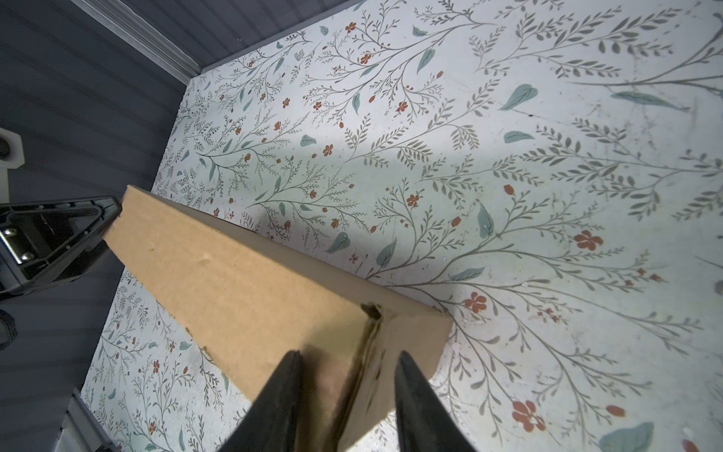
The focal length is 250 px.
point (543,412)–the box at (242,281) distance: 22cm
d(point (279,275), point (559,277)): 21cm
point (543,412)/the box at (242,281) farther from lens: point (543,412)
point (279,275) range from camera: 11cm
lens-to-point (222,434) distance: 31cm
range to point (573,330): 18cm
